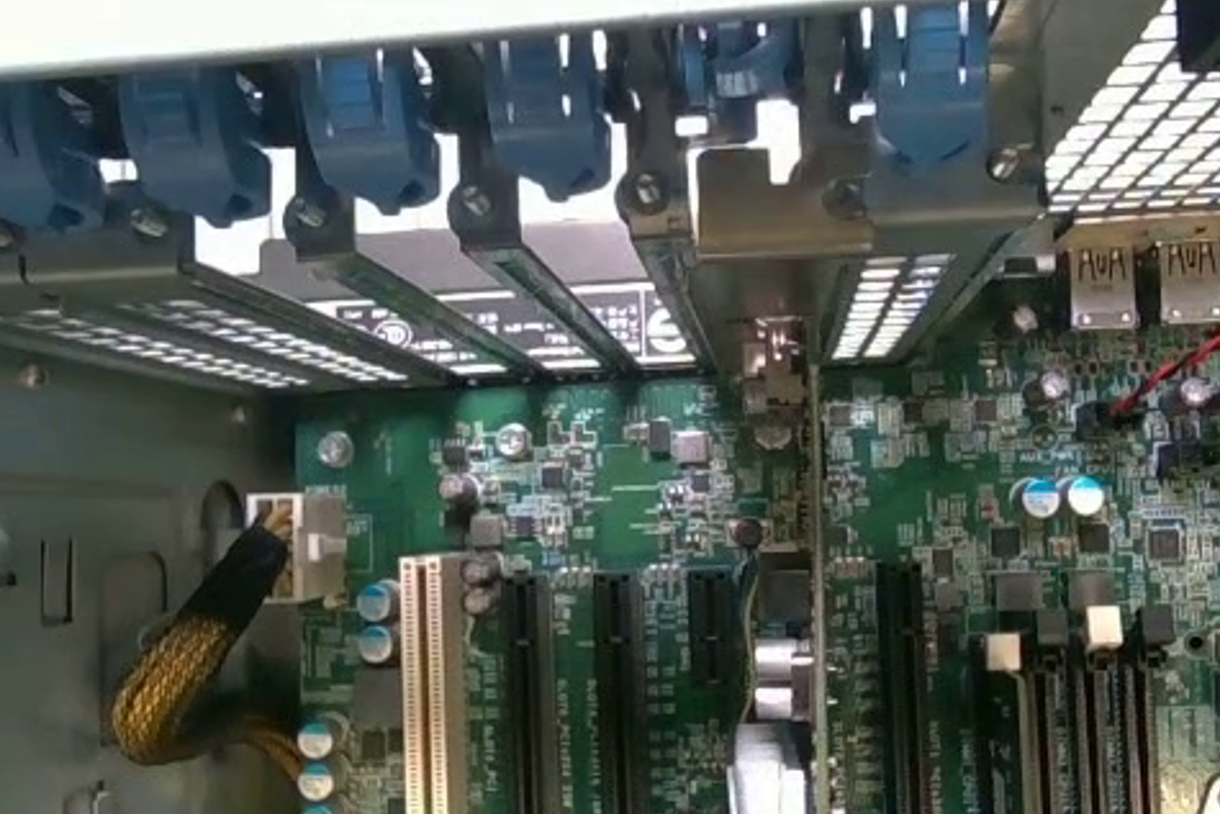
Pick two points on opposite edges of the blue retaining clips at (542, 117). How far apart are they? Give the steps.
Physical size ≈ 1.2 cm
Opposite edges: (492, 124), (601, 109)
Apparent size = √((601 - 492)² + (124 - 109)²) = 110 px
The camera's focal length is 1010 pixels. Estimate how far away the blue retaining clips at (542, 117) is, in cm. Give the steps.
Depth = focal length × physical size / apparent size = 1010 × 1.2 / 110 = 11.0 cm
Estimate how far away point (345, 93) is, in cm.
10.6
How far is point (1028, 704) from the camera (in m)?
0.210
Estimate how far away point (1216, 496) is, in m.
0.216
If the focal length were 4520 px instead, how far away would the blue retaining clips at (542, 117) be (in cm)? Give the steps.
Depth = focal length × physical size / apparent size = 4520 × 1.2 / 110 = 49.3 cm
